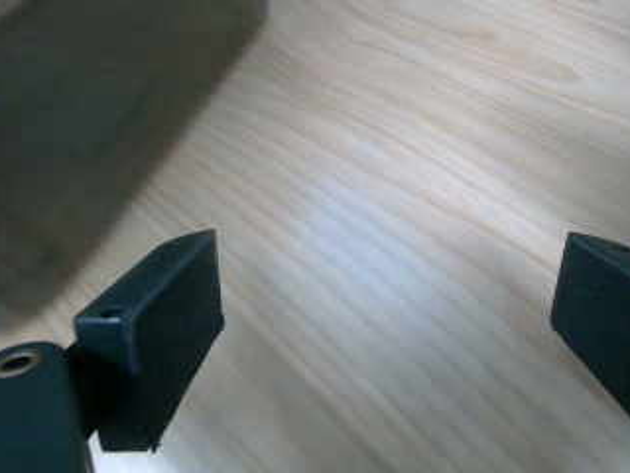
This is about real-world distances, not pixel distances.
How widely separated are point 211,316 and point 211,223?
0.066 meters

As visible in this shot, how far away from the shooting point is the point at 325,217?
14.9cm

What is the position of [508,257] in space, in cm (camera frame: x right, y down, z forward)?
(6.4, 0.7, 13.7)

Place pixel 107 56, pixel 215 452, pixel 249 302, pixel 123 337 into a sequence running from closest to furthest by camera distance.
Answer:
pixel 123 337 → pixel 215 452 → pixel 249 302 → pixel 107 56

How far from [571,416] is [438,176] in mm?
88

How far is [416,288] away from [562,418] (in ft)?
0.174

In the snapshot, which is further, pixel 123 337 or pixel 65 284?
pixel 65 284

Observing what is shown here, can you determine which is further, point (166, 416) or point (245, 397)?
point (245, 397)

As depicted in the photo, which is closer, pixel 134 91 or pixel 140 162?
pixel 140 162

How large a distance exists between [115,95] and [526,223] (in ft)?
0.570

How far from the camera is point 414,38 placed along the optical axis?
200 mm

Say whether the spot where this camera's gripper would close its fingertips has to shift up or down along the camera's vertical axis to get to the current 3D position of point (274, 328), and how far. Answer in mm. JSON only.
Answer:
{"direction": "down", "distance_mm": 21}

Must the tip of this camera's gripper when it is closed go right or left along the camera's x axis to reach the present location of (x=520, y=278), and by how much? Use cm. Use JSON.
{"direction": "right", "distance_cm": 5.0}

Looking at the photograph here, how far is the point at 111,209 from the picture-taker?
0.512ft

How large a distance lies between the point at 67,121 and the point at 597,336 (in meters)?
0.197

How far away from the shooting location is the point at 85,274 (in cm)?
14.3

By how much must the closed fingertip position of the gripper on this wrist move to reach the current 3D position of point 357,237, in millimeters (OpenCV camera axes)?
(-2, -6, 33)

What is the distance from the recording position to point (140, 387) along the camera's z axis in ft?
0.213

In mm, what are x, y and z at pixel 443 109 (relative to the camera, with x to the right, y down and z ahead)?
(54, -53, 174)

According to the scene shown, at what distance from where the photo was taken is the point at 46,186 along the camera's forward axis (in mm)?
163

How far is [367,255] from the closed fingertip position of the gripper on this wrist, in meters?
0.029

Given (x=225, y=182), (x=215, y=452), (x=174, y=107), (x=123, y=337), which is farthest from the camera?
(x=174, y=107)

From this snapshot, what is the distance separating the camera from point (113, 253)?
0.481 ft

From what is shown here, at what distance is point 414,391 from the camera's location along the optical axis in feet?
0.387

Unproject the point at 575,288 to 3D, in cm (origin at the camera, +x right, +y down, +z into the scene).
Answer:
(5.2, 1.0, 8.2)

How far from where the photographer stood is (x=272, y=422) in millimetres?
117

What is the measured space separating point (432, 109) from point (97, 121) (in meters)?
0.138
